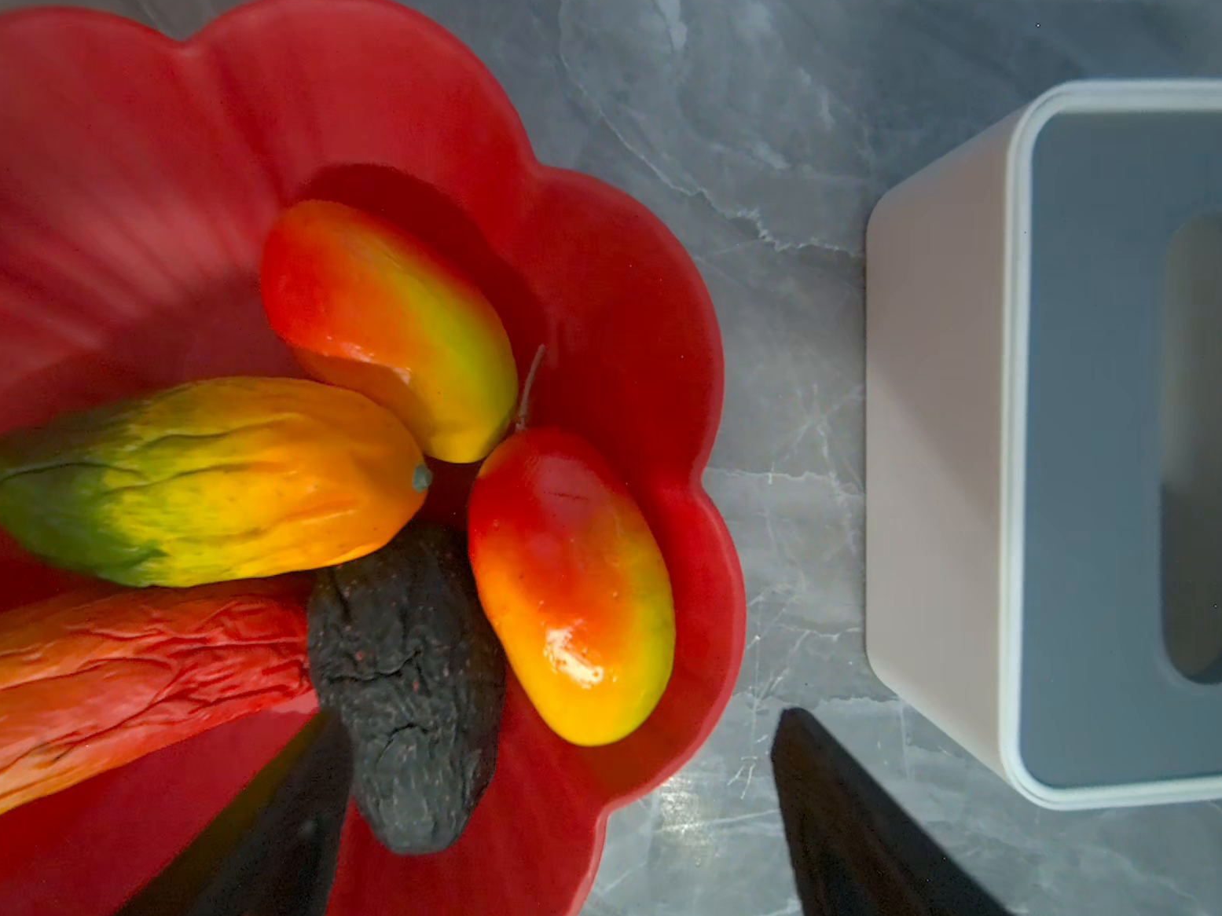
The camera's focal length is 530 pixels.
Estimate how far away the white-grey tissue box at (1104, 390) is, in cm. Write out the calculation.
Physical span: about 17.9 cm
Edges: (1104, 81), (1104, 807)
Span in the image = 807 - 81 = 726 px
Distance from the camera = focal length * physical span / span in the image = 530 * 17.9 / 726 = 13.1 cm
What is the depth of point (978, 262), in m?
0.144
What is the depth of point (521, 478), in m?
0.140
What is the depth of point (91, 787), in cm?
15.7
